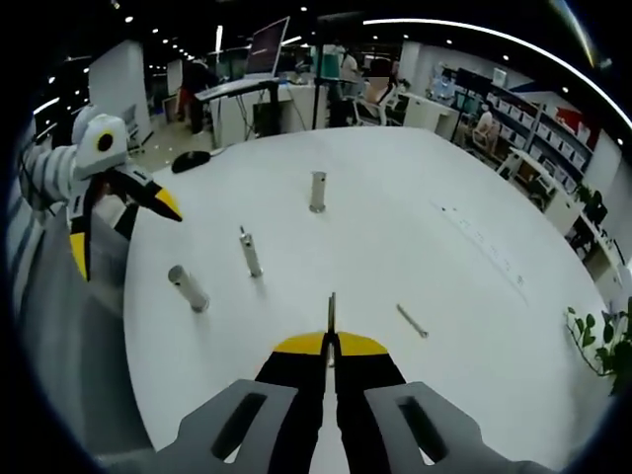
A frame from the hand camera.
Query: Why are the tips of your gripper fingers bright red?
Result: They aren't red; they're yellow.
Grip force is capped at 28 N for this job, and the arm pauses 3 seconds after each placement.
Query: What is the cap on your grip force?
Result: My grip force is capped at 28 N.
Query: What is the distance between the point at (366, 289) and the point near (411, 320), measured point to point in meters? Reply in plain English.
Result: Looks like 0.066 m.
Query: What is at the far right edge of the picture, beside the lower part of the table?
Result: A green leafy plant
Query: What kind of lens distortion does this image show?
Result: Strong fisheye curving with dark corners
